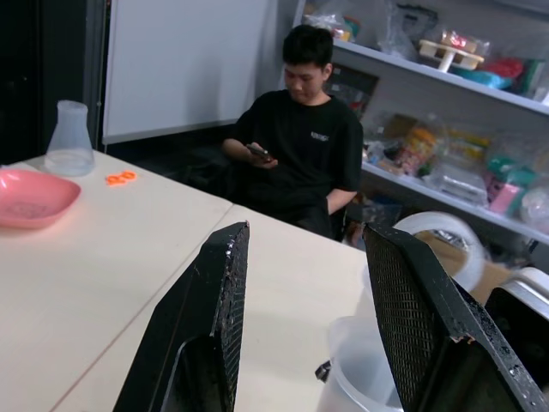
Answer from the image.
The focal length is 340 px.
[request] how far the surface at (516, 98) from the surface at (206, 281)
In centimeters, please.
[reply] 157.3 cm
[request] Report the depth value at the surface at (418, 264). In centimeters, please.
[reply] 7.3 cm
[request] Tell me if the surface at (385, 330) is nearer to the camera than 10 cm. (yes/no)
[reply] yes
